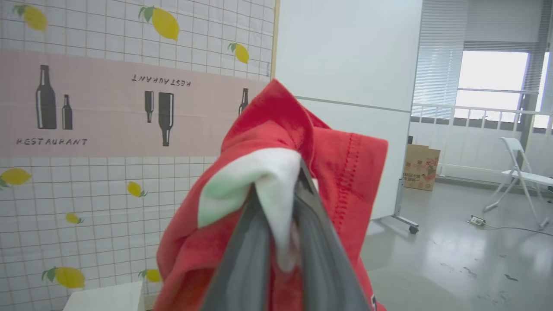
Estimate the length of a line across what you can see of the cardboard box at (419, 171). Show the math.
Actual size ≈ 49.0 cm
Edges: (417, 188), (424, 145)
Size in the image = √((424 − 417)² + (188 − 145)²) = 44 px
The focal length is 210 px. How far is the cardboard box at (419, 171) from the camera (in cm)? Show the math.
Depth = focal length × actual size / size in the image = 210 × 49.0 / 44 = 233.9 cm
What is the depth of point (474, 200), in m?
2.100
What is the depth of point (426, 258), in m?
1.203
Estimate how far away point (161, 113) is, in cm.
68.6
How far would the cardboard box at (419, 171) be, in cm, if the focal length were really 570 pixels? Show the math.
Depth = focal length × actual size / size in the image = 570 × 49.0 / 44 = 634.8 cm
